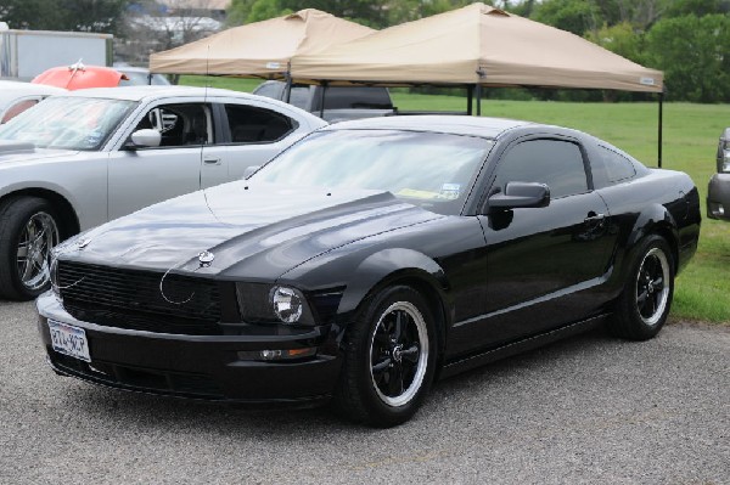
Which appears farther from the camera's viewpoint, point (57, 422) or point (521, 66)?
point (521, 66)

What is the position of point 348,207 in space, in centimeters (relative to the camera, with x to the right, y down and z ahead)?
(-8, -18, 594)

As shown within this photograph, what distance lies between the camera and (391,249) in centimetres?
547

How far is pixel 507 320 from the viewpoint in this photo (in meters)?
6.17

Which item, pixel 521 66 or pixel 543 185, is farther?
pixel 521 66

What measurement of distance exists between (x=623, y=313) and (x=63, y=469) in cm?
377

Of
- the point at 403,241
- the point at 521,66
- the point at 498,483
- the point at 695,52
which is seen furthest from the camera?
the point at 695,52

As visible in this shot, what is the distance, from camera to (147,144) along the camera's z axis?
8852 millimetres

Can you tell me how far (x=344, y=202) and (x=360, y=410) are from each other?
1191 millimetres

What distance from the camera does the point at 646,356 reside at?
7035 millimetres

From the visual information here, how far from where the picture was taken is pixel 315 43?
16391 mm

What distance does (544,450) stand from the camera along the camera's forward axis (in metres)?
5.11

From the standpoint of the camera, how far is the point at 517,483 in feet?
15.4

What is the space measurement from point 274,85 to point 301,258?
15.9m

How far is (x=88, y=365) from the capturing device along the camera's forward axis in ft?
17.8

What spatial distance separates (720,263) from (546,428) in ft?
18.7

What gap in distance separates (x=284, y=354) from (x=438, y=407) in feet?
3.47

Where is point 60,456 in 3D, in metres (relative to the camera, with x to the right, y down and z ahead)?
(-1.26, 0.88, 4.94)

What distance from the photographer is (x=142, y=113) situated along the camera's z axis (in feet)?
30.3

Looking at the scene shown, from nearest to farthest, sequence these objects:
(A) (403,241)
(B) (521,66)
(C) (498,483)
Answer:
(C) (498,483) < (A) (403,241) < (B) (521,66)

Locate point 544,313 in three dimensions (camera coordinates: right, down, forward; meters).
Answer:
(0.97, 0.38, 6.46)

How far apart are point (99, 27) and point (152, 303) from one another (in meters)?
68.1
